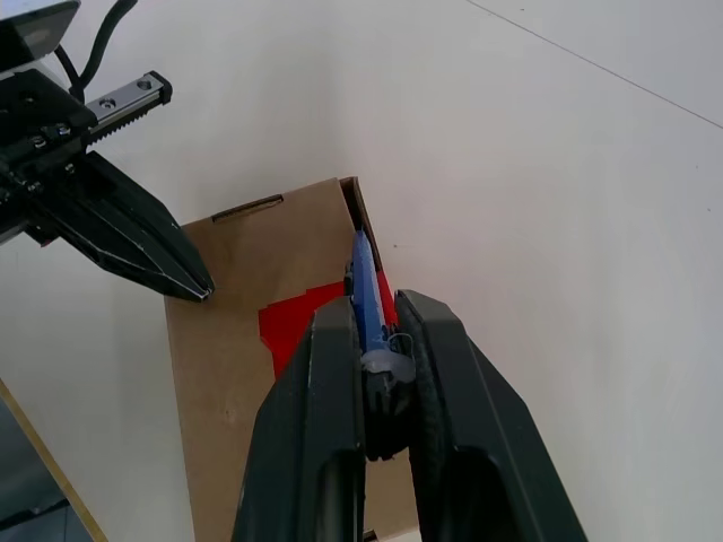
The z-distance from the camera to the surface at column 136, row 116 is 179 mm.
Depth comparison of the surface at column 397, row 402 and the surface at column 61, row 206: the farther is the surface at column 61, row 206.
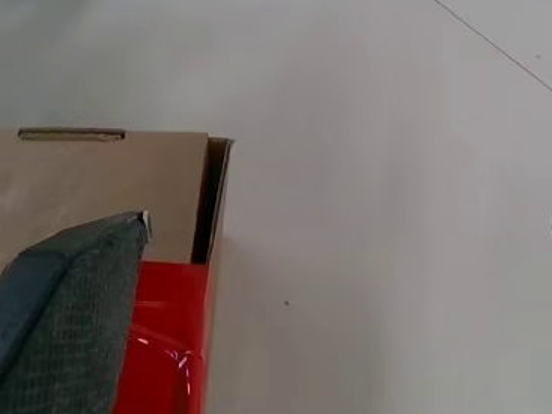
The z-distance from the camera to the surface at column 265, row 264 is 235 mm.
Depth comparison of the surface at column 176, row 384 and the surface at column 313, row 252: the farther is the surface at column 313, row 252.
